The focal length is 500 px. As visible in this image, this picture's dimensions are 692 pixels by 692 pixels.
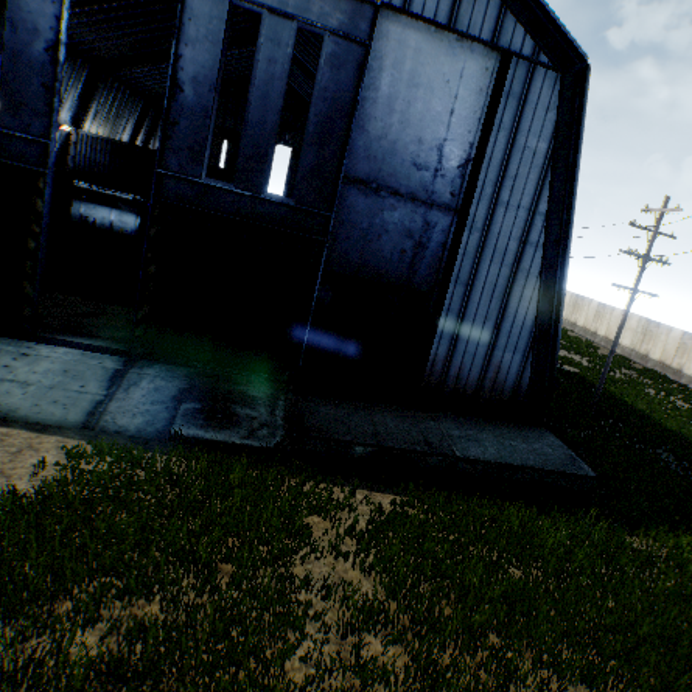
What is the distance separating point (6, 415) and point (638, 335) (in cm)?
4155

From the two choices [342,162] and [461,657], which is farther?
[342,162]

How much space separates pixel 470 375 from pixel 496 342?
4.45 ft

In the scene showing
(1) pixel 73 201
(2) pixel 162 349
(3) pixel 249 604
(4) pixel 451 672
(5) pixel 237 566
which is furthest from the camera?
(1) pixel 73 201

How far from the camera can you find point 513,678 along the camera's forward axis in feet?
23.9

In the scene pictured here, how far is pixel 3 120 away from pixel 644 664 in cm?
1743

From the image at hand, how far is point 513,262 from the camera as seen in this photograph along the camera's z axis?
14860mm

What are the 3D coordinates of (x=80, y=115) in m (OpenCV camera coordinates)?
(-19.47, -17.24, 39.35)

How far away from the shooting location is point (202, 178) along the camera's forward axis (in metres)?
13.4

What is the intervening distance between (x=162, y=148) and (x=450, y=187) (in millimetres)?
7699

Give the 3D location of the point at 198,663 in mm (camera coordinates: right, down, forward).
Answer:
(-1767, 3903, 6509)

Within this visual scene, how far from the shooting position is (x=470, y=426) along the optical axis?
14869mm

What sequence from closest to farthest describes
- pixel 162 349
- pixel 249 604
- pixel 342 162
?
pixel 249 604 < pixel 342 162 < pixel 162 349

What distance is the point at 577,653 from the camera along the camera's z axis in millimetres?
7558

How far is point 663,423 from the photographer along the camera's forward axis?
21.4 metres

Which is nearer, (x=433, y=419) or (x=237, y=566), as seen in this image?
(x=237, y=566)

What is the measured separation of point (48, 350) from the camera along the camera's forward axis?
45.2 feet

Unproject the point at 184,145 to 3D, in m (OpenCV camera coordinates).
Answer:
(-4.03, -5.14, 13.16)

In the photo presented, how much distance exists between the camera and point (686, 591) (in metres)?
9.60

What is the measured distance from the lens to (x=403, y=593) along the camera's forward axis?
838 centimetres

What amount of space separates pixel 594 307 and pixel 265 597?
45503 mm

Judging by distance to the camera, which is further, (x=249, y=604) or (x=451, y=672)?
(x=249, y=604)

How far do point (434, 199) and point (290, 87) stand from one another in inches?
1738
